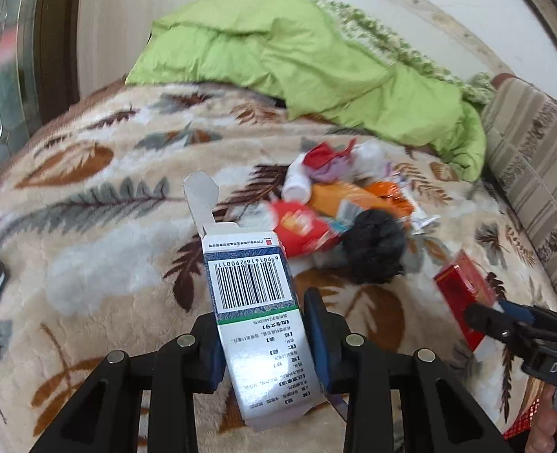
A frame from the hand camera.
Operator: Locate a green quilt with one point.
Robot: <292, 57>
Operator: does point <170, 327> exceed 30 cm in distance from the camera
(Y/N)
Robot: N
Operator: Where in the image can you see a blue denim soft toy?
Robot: I'd need a view that shows the blue denim soft toy, and this one doesn't.
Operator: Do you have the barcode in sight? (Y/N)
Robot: Y
